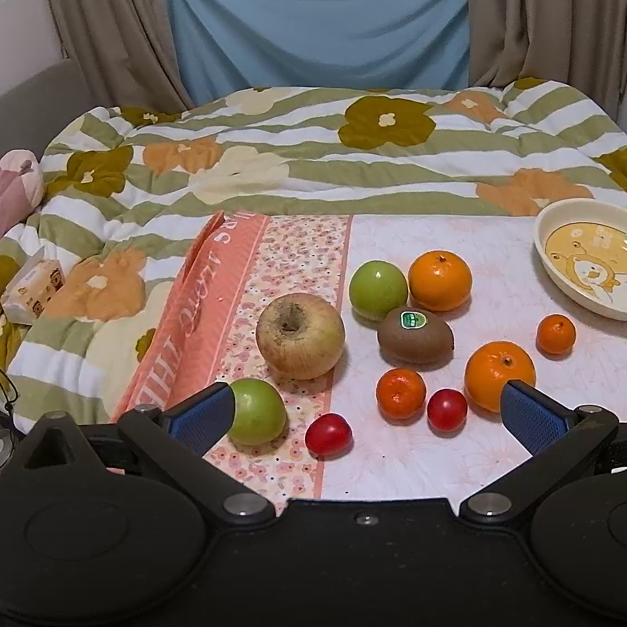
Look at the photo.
(1) Find the distance between the small orange at pixel <400, 392> and the green apple at pixel <378, 287>.
Solution: 4.0 inches
(2) Range to the small orange at pixel <400, 392>?
Solution: 12.0 inches
(3) Quick check: the small orange at pixel <400, 392> wider than 0.81 inches? Return a boolean.
Solution: true
